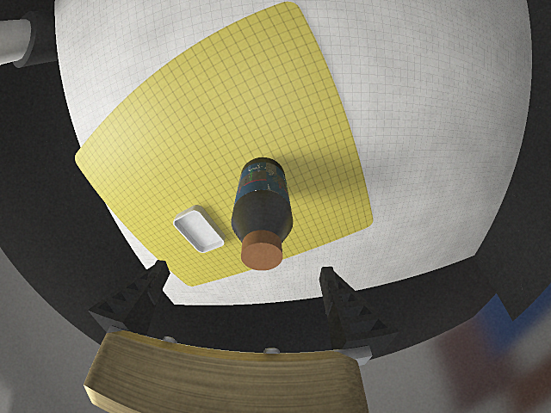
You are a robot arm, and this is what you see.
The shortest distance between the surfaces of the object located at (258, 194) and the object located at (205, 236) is 64 millimeters.
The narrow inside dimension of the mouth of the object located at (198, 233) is 44 millimeters.
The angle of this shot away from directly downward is 35 deg.
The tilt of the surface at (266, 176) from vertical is 0 deg.
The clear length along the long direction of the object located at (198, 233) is 66 millimeters.
